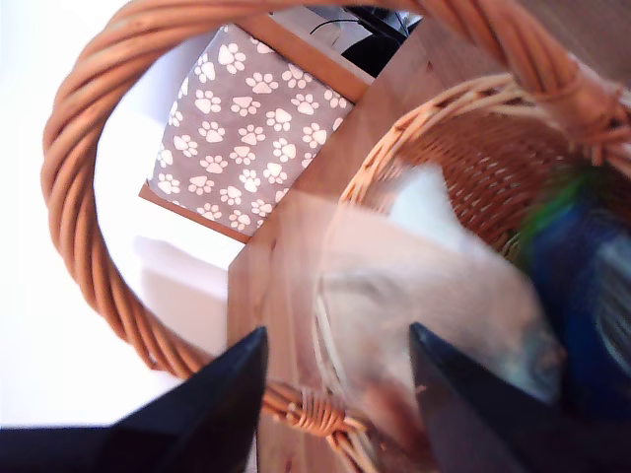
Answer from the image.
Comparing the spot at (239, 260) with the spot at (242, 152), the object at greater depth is the spot at (239, 260).
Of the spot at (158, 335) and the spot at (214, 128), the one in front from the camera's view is the spot at (158, 335).
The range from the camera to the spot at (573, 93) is 13.3 cm.
